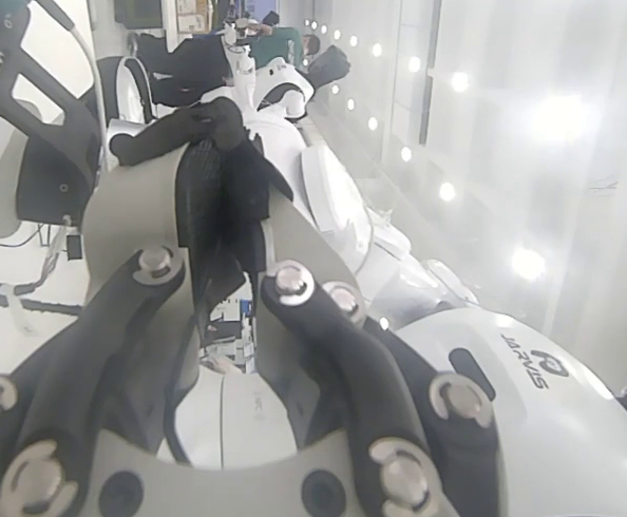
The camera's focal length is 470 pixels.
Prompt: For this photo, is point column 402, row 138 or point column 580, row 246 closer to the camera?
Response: The closer one is point column 580, row 246.

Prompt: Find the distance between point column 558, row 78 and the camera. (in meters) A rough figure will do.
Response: It's 4.4 meters away.

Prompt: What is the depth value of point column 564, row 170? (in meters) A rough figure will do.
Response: It's 4.6 meters away.

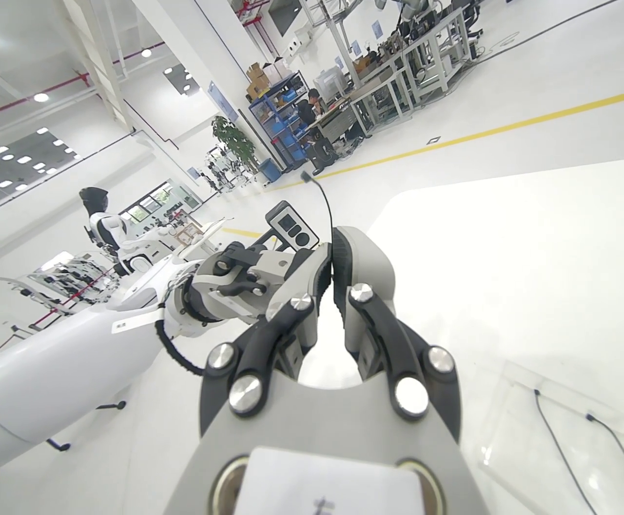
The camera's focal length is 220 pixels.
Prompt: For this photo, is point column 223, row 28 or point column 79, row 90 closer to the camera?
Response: The closer one is point column 223, row 28.

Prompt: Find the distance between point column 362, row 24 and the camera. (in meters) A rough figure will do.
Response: It's 3.7 meters away.

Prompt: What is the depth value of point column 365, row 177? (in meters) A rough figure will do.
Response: It's 2.8 meters away.

